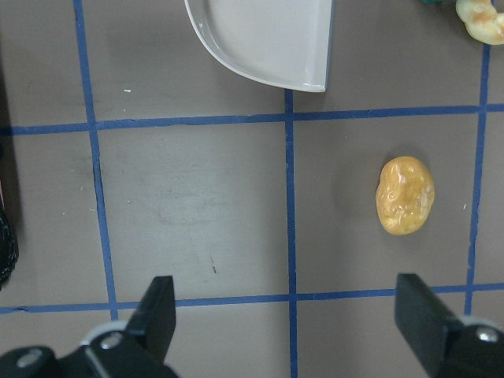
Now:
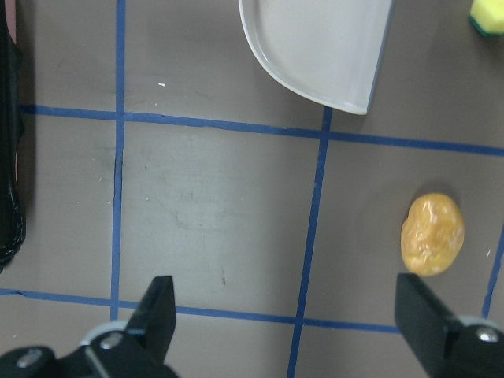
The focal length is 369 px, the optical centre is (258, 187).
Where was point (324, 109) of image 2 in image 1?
[285, 92]
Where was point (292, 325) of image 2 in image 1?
[287, 302]
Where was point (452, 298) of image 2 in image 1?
[434, 256]
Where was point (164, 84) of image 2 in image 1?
[129, 90]
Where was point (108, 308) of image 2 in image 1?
[107, 311]
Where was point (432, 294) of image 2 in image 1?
on the gripper
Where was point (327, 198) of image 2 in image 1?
[300, 176]
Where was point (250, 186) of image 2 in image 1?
[225, 175]
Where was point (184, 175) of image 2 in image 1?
[161, 173]
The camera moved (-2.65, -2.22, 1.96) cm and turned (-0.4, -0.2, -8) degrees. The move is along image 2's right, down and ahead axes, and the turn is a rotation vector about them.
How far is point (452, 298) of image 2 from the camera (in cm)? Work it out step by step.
Same point in image 1: (434, 256)
Lens distortion: small
Corrected for the turn = (434, 256) rotated by (0.4, 0.2, 8) degrees = (424, 277)
Parallax in x = 424 - 452 = -28 px
Pixels from centre = 424 - 258 = 166 px
Depth = (focal length * move right - pixels from centre * move ahead) / parallax = (369 * (-2.65) - 166 * 1.96) / (-28) = (-977.85 - 325.36) / (-28) = -1303.21 / (-28) = 46.5 cm
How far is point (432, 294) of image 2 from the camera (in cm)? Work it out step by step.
Same point in image 1: it moves with the camera, so can't triangulate
Estimated depth: about 12.1 cm
